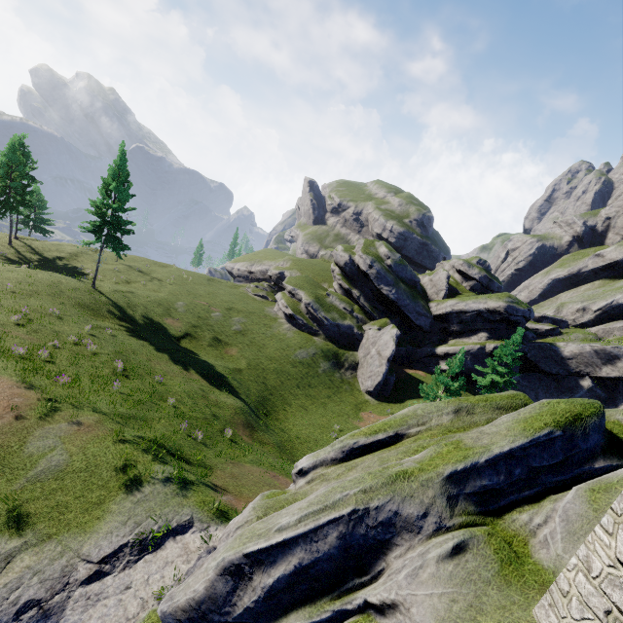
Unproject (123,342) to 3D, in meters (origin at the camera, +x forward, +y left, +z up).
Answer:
(27.17, 16.43, -2.67)

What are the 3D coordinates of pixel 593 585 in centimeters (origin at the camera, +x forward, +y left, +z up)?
(417, -377, -367)

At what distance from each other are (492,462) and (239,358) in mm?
31741

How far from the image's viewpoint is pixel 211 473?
46.5 ft

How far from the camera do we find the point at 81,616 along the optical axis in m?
8.43

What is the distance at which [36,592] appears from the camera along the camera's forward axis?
880 cm

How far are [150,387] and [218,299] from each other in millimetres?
25600

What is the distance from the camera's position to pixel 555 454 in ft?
22.0

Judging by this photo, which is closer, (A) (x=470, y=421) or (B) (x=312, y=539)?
(B) (x=312, y=539)

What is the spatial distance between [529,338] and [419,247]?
106 feet

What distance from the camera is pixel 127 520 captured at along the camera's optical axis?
35.0 ft

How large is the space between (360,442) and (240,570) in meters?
3.98

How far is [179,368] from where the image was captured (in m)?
27.8

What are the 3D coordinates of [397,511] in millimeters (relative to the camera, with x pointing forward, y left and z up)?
(6430, -1778, -4129)

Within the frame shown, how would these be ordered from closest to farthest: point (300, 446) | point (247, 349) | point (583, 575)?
point (583, 575) < point (300, 446) < point (247, 349)

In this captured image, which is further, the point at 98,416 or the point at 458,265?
the point at 458,265

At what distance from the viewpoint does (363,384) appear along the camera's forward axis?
3969 centimetres

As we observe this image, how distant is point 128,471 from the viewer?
12.2 metres

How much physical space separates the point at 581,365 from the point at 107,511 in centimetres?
4903

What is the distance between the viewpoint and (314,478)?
845cm

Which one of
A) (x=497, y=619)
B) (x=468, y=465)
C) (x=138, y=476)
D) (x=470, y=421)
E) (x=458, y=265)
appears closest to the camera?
(x=497, y=619)

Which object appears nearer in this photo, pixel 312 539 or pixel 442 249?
pixel 312 539

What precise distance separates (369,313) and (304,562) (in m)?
42.2
